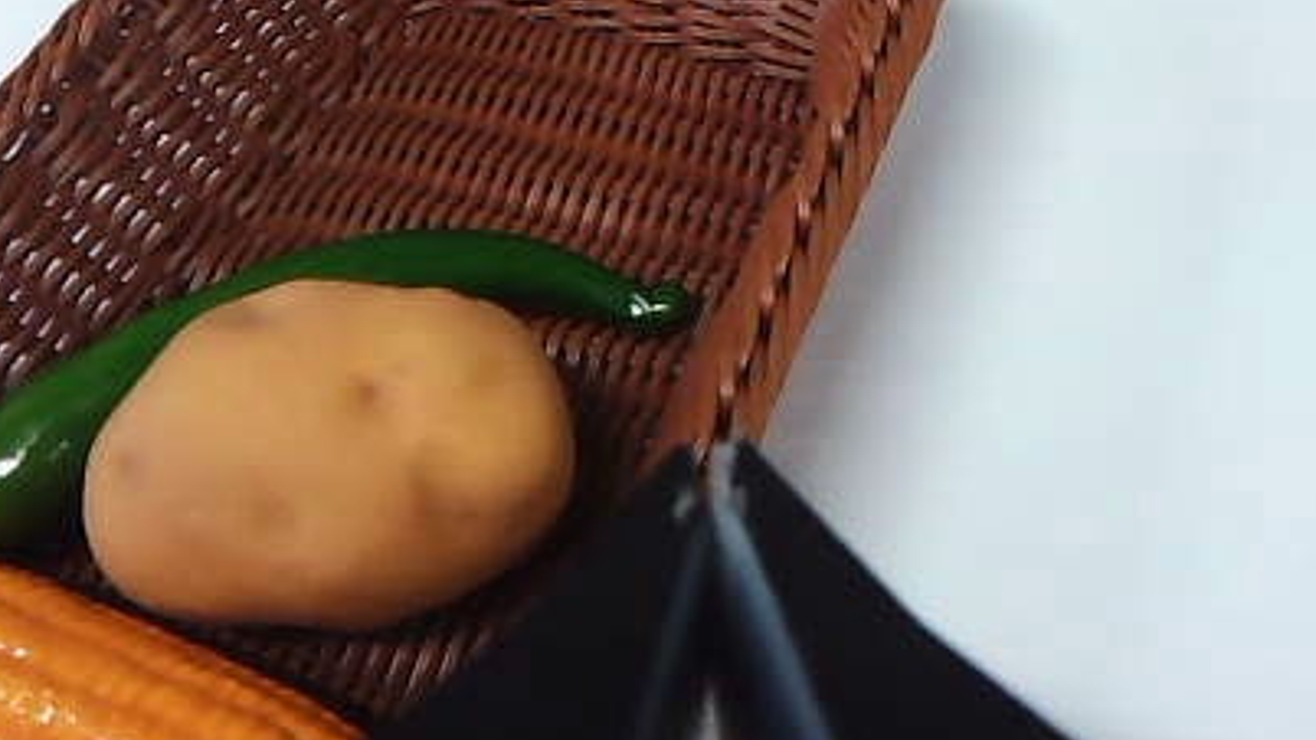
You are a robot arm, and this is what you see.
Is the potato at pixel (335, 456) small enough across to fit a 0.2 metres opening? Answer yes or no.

yes

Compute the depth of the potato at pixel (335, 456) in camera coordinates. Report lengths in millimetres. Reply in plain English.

In camera coordinates, the potato at pixel (335, 456) has a depth of 259 millimetres.

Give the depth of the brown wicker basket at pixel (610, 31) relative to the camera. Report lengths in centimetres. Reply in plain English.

Relative to the camera, the brown wicker basket at pixel (610, 31) sits at a depth of 39.8 centimetres.

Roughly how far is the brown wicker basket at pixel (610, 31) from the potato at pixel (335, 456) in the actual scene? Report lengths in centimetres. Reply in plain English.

The brown wicker basket at pixel (610, 31) and the potato at pixel (335, 456) sit about 17.1 centimetres from each other.

